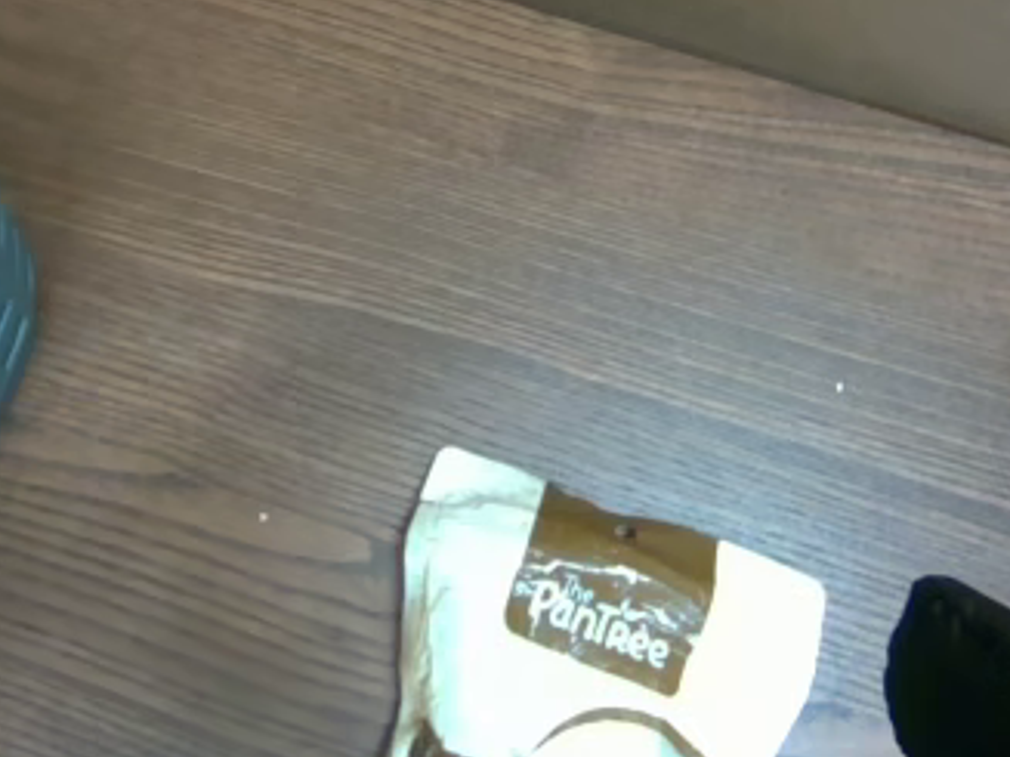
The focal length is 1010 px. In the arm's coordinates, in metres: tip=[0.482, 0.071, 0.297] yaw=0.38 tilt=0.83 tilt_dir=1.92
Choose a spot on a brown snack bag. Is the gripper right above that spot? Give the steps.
Brown snack bag: at (613, 638)
Where the gripper would land: (368, 655)
Error right in the image ≈ 0.087 m
Error up in the image ≈ 0.007 m
Image right, in the arm's axes = (cos(yaw), sin(yaw)) = (cos(0.38), sin(0.38)) = (0.929, 0.371)
Image up, in the arm's axes = (-sin(yaw), cos(yaw)) = (-0.371, 0.929)
Move = error right · image right + error up · image up = 0.087 · (0.929, 0.371) + 0.007 · (-0.371, 0.929) = (0.078, 0.039) m
New position = tip + move = (0.482, 0.071) + (0.078, 0.039) = (0.560, 0.110) m
Length of the move = √(0.078² + 0.039²) = 0.087 m
Lined up (within 0.02 m)? 0.087 ≥ 0.02, so no
